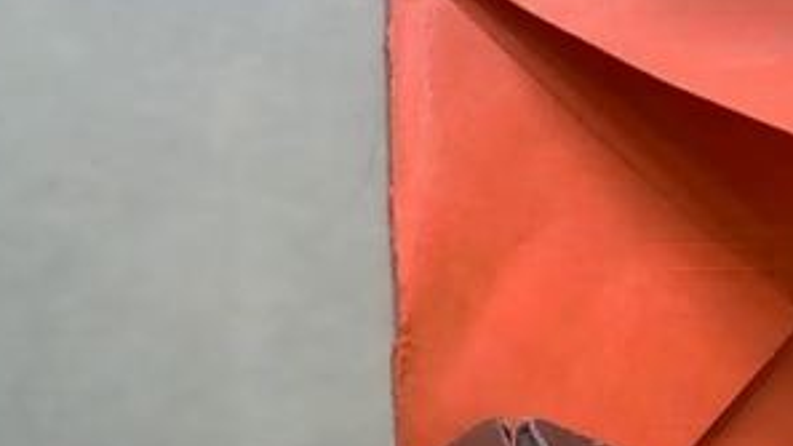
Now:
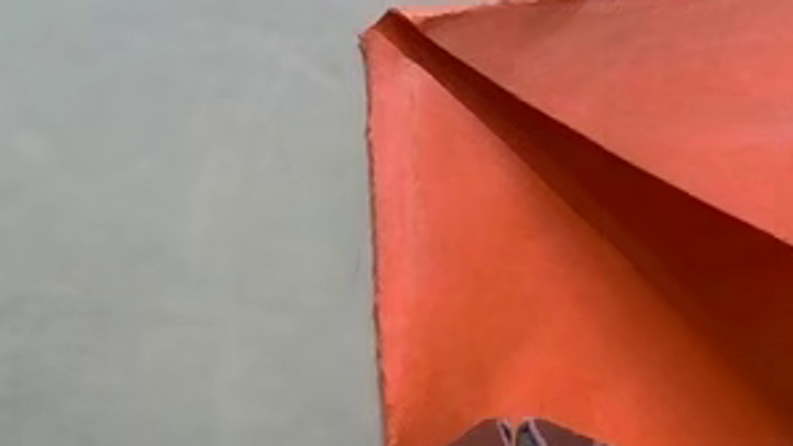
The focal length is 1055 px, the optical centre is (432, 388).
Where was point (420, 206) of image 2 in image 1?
[432, 103]
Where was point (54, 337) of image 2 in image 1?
[90, 213]
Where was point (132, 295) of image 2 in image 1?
[162, 178]
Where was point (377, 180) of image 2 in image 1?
[393, 80]
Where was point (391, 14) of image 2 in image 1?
out of view
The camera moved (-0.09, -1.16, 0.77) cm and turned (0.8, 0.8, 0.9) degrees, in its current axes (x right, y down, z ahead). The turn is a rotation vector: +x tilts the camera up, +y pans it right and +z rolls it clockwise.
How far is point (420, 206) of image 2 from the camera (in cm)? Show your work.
Same point in image 1: (432, 103)
Lens distortion: small
With the camera's turn undone = (432, 103) rotated by (-0.8, -0.8, -0.9) degrees = (413, 119)
Disparity in y = 119 - 206 = -87 px
Pixels from centre = 119 - 388 = -269 px
Depth = (focal length · move down - pixels from centre · move ahead) / disparity = (1055 · (-1.16) - (-269) · 0.77) / (-87) = (-1223.8 - (-207.13)) / (-87) = -1016.67 / (-87) = 11.7 cm
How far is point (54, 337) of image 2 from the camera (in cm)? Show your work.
Same point in image 1: (90, 213)
Lens distortion: small
With the camera's turn undone = (90, 213) rotated by (-0.8, -0.8, -0.9) degrees = (72, 233)
Disparity in y = 233 - 337 = -104 px
Pixels from centre = 233 - 388 = -155 px
Depth = (focal length · move down - pixels from centre · move ahead) / disparity = (1055 · (-1.16) - (-155) · 0.77) / (-104) = (-1223.8 - (-119.35)) / (-104) = -1104.45 / (-104) = 10.6 cm
